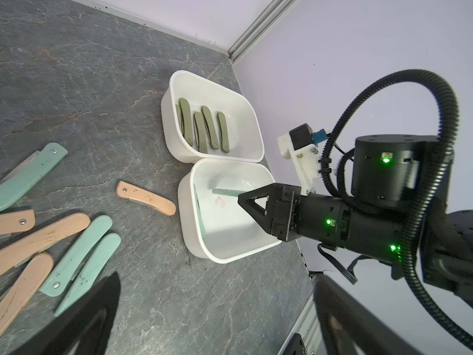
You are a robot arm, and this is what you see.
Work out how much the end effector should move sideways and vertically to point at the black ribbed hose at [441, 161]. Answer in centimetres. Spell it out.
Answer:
Seventeen centimetres right, three centimetres up
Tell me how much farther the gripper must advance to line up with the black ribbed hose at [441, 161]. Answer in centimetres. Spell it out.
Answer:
Seven centimetres
